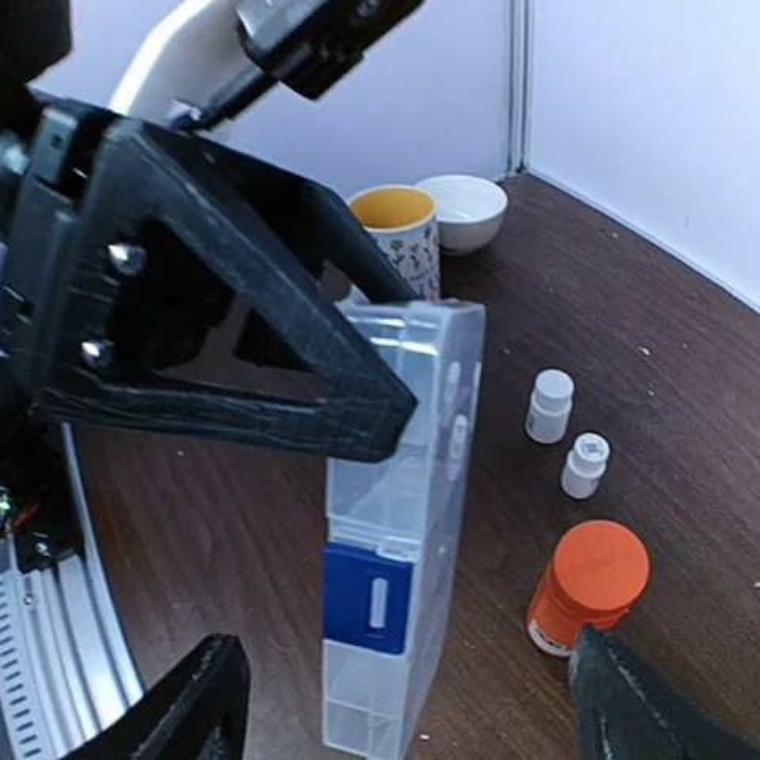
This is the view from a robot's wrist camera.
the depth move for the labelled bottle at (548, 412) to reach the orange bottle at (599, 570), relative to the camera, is closer
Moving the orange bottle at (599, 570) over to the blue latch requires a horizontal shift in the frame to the left.
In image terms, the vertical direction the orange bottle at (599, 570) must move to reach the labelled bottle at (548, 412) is up.
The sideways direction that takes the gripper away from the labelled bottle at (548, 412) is left.
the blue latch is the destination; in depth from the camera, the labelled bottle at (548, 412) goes closer
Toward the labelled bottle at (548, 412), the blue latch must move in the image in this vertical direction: up.
